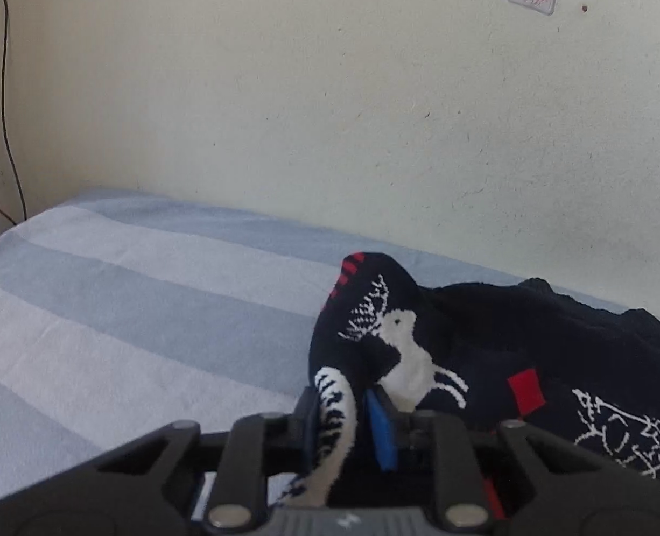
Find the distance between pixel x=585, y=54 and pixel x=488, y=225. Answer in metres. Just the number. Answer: 0.153
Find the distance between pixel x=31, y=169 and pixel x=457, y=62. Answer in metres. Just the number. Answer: 0.489
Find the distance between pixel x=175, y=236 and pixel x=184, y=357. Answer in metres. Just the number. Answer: 0.128
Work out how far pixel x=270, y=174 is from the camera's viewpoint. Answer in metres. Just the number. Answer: 0.320
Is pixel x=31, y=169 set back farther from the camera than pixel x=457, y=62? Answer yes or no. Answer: yes
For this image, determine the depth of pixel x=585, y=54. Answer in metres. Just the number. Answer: 0.202
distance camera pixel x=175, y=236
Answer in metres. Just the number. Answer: 0.290
